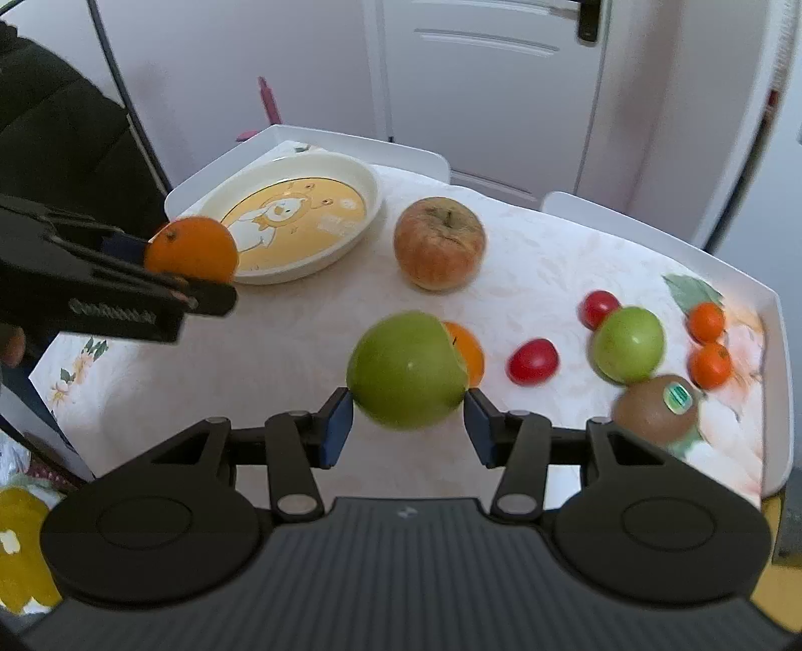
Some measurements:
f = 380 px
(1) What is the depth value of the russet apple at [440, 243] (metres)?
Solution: 0.255m or so.
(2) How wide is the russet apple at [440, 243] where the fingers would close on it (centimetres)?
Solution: About 6.8cm across.
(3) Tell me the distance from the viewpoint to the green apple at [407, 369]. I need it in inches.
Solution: It's roughly 4.7in from the lens.
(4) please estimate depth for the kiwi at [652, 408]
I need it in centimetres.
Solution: The camera is 19.0cm from the kiwi at [652, 408].
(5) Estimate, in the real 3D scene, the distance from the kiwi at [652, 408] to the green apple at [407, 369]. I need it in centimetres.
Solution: That's roughly 17.3cm.
